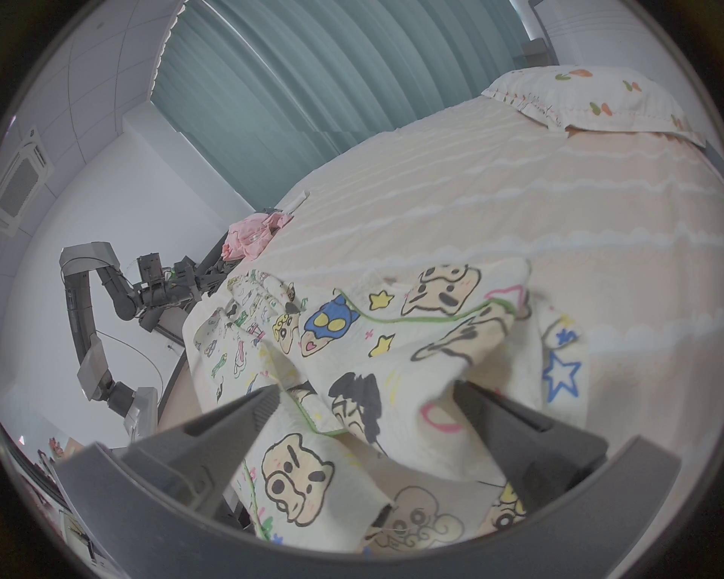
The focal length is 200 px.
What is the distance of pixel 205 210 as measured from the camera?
6.470 ft

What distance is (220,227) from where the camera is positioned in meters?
2.164

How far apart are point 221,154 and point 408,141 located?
244.7 cm

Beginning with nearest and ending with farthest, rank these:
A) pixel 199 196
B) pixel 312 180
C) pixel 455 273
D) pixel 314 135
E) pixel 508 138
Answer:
pixel 455 273, pixel 508 138, pixel 312 180, pixel 314 135, pixel 199 196

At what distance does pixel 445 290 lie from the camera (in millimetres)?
106

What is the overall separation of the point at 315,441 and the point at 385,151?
2.306 ft

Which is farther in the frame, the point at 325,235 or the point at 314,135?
the point at 314,135

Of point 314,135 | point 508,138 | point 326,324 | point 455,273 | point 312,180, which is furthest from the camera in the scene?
point 314,135

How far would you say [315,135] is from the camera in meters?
1.356

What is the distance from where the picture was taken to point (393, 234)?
22.6cm

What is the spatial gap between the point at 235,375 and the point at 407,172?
0.426 m

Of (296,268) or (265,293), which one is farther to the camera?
(296,268)

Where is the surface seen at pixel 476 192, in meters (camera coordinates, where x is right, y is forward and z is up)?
(0.130, 0.187, 0.110)

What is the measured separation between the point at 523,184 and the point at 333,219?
0.321 m

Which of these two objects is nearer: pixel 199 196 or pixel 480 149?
pixel 480 149

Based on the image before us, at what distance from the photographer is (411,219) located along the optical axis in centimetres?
22.5

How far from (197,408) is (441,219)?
48.8cm

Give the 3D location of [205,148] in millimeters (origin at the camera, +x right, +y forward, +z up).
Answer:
(-1913, 1646, 1729)

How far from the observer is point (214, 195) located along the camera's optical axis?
2.009m

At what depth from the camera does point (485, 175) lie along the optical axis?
0.640 feet

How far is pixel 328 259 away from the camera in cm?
28.1

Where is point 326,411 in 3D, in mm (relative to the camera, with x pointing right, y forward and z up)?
(-21, 105, -73)

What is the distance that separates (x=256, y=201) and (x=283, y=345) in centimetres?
278.0
